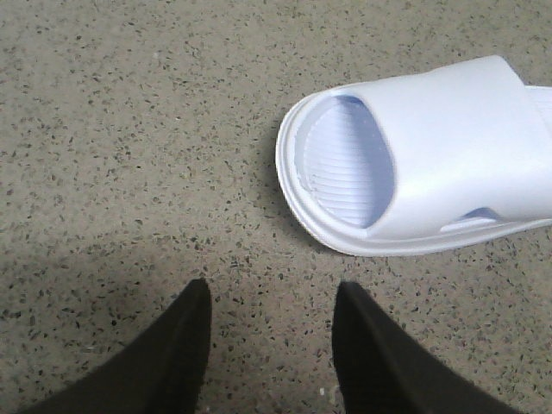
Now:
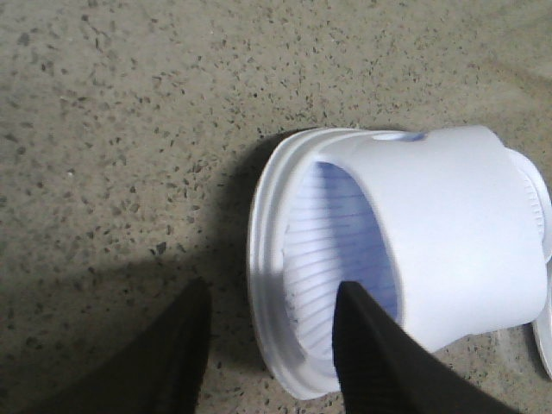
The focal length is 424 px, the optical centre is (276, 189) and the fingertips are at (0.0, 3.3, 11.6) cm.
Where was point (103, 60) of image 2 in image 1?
[196, 62]
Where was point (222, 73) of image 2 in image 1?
[274, 63]
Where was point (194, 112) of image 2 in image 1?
[254, 86]
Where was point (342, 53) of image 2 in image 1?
[378, 42]
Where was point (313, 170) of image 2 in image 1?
[334, 102]
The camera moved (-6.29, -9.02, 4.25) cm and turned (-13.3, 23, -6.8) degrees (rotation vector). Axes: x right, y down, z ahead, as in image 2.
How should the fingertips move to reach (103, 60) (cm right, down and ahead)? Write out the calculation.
Same point in image 1: (196, 62)
Lens distortion: small
Corrected for the turn = (196, 62) rotated by (13.3, -23, 6.8) degrees = (-2, -118)
Parallax in y = -118 - 60 = -178 px
Pixels from centre = -118 - 189 = -307 px
Depth = (focal length * move down - pixels from centre * move ahead) / parallax = (424 * (-9.02) - (-307) * 4.25) / (-178) = (-3824.48 - (-1304.75)) / (-178) = -2519.73 / (-178) = 14.2 cm
Right of the camera = (x - centre x) * depth / focal length = (103 - 276) * 14.2 / 424 = -5.8 cm
Down from the camera = (y - centre y) * depth / focal length = (60 - 189) * 14.2 / 424 = -4.3 cm
From the fingertips = (right, down, depth) - fingertips = (-5.8, -4.3, 14.2) - (0.0, 3.3, 11.6) = (-5.8, -7.6, 2.6) cm
Would closing now pinch that exact spot? no
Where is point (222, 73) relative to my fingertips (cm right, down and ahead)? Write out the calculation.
Same point in image 1: (274, 63)
Lens distortion: small
Corrected for the turn = (274, 63) rotated by (13.3, -23, 6.8) degrees = (108, -83)
Parallax in y = -83 - 73 = -156 px
Pixels from centre = -83 - 189 = -272 px
Depth = (focal length * move down - pixels from centre * move ahead) / parallax = (424 * (-9.02) - (-272) * 4.25) / (-156) = (-3824.48 - (-1156)) / (-156) = -2668.48 / (-156) = 17.1 cm
Right of the camera = (x - centre x) * depth / focal length = (222 - 276) * 17.1 / 424 = -2.2 cm
Down from the camera = (y - centre y) * depth / focal length = (73 - 189) * 17.1 / 424 = -4.7 cm
From the fingertips = (right, down, depth) - fingertips = (-2.2, -4.7, 17.1) - (0.0, 3.3, 11.6) = (-2.2, -8.0, 5.5) cm
Would closing now pinch that exact spot? no
